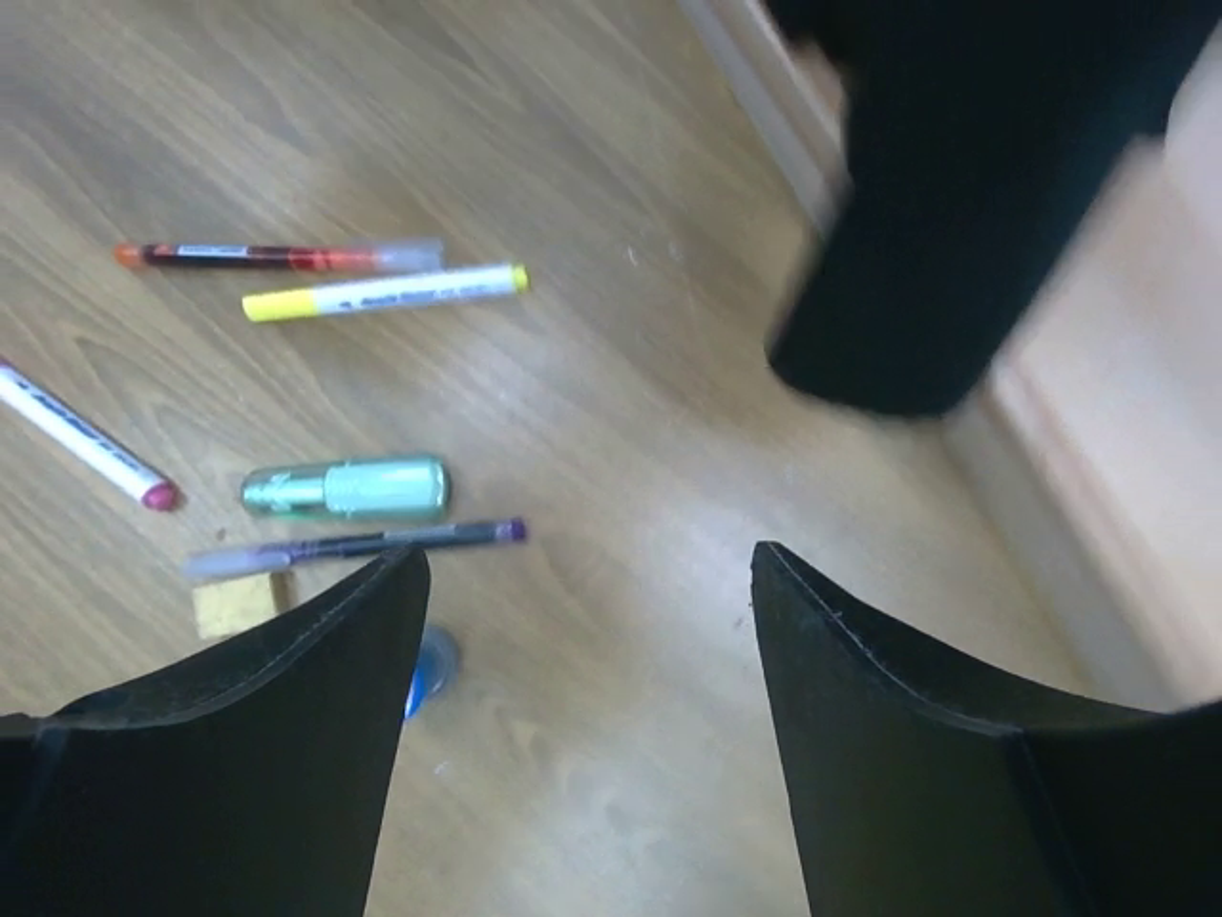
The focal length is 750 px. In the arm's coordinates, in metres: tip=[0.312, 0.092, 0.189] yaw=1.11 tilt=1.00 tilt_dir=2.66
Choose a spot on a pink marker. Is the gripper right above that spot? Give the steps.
Pink marker: pixel (23, 396)
Going straight down, the gripper lands at: (589, 561)
Offset right in the picture ~ -0.241 m
Offset up in the picture ~ 0.071 m
Picture right, in the arm's axes = (cos(yaw), sin(yaw)) = (cos(1.11), sin(1.11)) = (0.445, 0.896)
Picture up, in the arm's axes = (-sin(yaw), cos(yaw)) = (-0.896, 0.445)
Move = offset right * picture right + offset up * picture up = -0.241 * (0.445, 0.896) + 0.071 * (-0.896, 0.445) = (-0.171, -0.184) m
New position = tip + move = (0.312, 0.092) + (-0.171, -0.184) = (0.141, -0.092) m
Distance to move = sqrt((-0.171)**2 + (-0.184)**2) = 0.251 m
Lined up (within 0.02 m)? 0.251 >= 0.02, so no
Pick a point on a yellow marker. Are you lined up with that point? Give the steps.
Yellow marker: pixel (413, 291)
Going straight down, the gripper lands at: (589, 561)
Offset right in the picture ~ -0.076 m
Offset up in the picture ~ 0.117 m
Picture right, in the arm's axes = (cos(yaw), sin(yaw)) = (cos(1.11), sin(1.11)) = (0.445, 0.896)
Picture up, in the arm's axes = (-sin(yaw), cos(yaw)) = (-0.896, 0.445)
Move = offset right * picture right + offset up * picture up = -0.076 * (0.445, 0.896) + 0.117 * (-0.896, 0.445) = (-0.139, -0.016) m
New position = tip + move = (0.312, 0.092) + (-0.139, -0.016) = (0.173, 0.076) m
Distance to move = sqrt((-0.139)**2 + (-0.016)**2) = 0.140 m
Lined up (within 0.02 m)? 0.140 >= 0.02, so no
